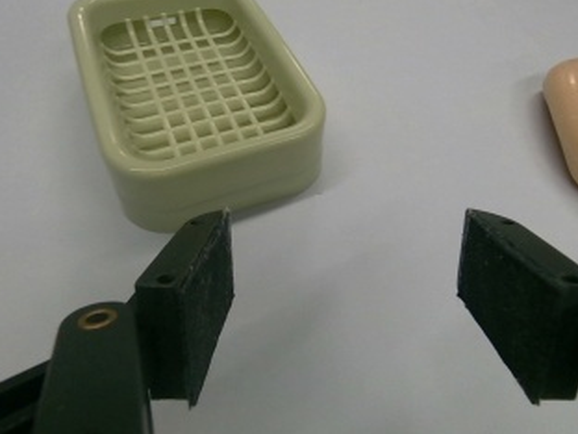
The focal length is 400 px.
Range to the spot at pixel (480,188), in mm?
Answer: 180 mm
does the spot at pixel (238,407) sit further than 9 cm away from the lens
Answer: Yep
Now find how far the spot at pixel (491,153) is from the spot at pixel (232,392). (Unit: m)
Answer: 0.160 m
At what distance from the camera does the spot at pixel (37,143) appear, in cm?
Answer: 18.1 cm
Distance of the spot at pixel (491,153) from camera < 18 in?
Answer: Yep
